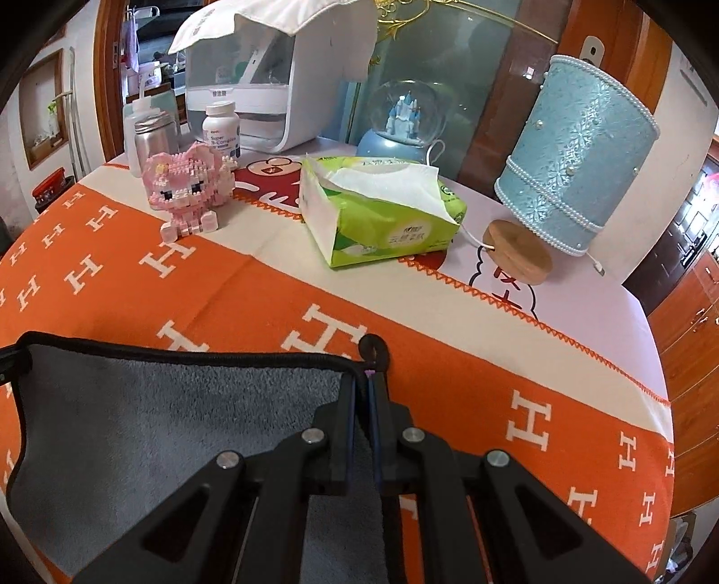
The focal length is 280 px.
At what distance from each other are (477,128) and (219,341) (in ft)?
1.651

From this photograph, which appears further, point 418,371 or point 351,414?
point 418,371

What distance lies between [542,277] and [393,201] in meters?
0.212

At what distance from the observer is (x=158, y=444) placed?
107mm

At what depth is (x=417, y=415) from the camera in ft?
0.547

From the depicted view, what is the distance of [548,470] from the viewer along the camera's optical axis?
0.149 metres

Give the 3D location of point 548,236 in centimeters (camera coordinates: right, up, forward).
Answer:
(18.0, 7.0, 21.3)

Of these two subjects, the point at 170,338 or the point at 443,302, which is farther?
the point at 443,302

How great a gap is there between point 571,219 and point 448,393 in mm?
195

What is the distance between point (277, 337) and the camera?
0.183 meters

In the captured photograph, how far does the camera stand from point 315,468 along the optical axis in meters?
0.064

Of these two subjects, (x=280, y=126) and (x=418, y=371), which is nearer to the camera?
(x=418, y=371)

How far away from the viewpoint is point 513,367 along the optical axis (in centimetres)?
20.2

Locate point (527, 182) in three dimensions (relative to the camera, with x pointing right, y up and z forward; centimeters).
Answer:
(15.8, 12.0, 20.6)

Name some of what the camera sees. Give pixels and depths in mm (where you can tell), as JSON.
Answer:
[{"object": "blue lampshade", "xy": [580, 157]}, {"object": "green tissue pack", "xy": [382, 211], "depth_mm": 195}, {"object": "towel", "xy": [157, 418], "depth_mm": 116}, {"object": "snow globe", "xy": [405, 121], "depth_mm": 275}]

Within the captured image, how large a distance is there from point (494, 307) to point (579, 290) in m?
0.196

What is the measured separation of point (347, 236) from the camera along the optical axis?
20.2 centimetres

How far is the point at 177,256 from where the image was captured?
20.9 cm
